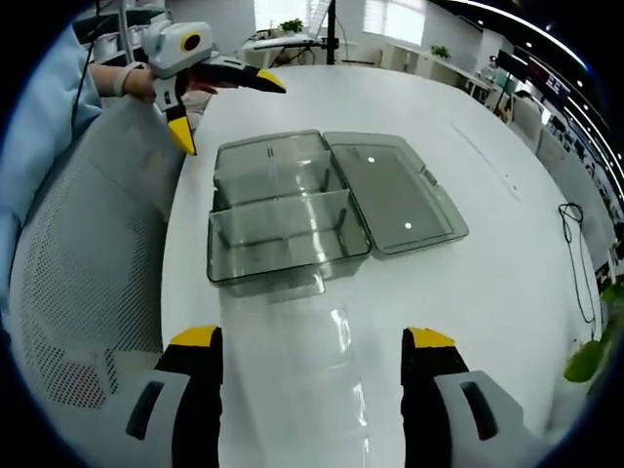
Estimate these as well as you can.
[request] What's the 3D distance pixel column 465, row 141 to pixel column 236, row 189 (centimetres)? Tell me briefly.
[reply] The straight-line distance between pixel column 465, row 141 and pixel column 236, row 189 is 46.1 cm.
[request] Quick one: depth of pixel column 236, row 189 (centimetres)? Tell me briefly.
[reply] Pixel column 236, row 189 appears at a camera distance of 19.3 cm.
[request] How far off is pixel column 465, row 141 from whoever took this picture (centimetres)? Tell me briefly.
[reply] Looking through the camera, pixel column 465, row 141 is about 32.3 cm away.
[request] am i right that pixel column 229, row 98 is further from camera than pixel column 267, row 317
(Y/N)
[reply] Y
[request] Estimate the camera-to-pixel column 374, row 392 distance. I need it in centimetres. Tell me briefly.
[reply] Pixel column 374, row 392 sits 12.3 cm from the camera.
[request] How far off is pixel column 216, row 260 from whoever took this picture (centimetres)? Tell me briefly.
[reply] The camera sees pixel column 216, row 260 at a depth of 13.5 cm.
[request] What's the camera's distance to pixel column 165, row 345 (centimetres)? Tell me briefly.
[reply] Pixel column 165, row 345 appears at a camera distance of 13.4 cm.
